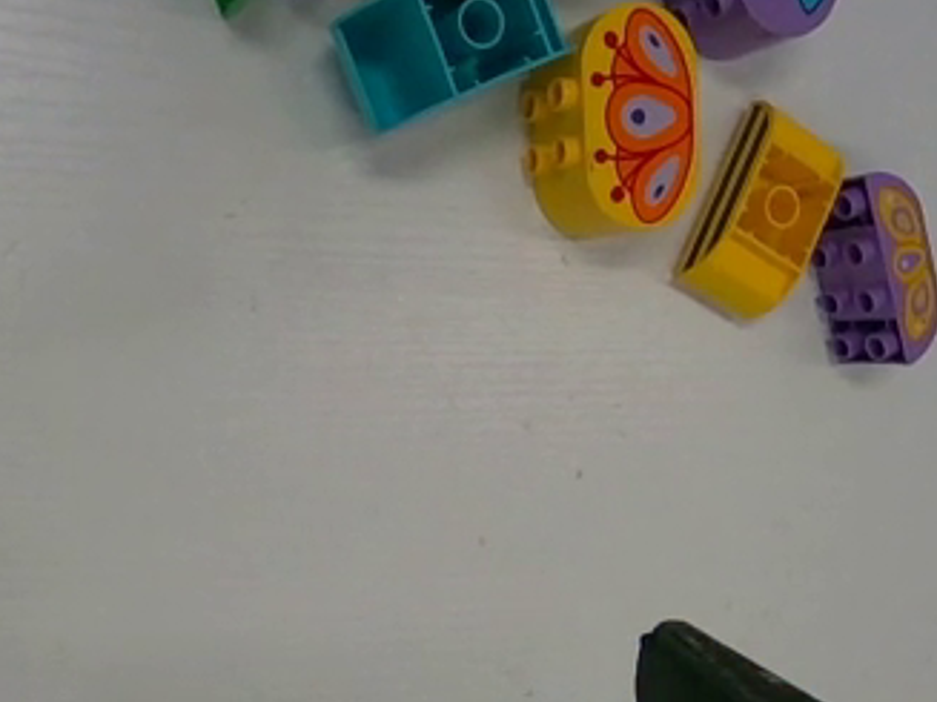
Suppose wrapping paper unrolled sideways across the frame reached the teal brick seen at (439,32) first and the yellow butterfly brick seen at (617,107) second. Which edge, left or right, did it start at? Left
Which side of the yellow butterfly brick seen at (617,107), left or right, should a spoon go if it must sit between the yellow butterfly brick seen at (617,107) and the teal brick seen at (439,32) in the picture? Left
